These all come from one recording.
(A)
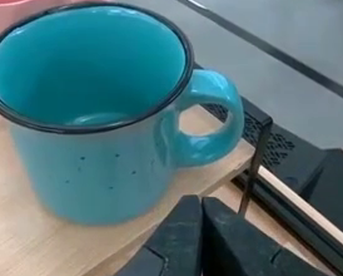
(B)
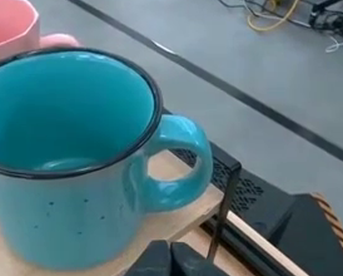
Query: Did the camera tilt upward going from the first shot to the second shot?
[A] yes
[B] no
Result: [A] yes
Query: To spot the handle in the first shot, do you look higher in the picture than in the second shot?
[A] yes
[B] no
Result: [A] yes
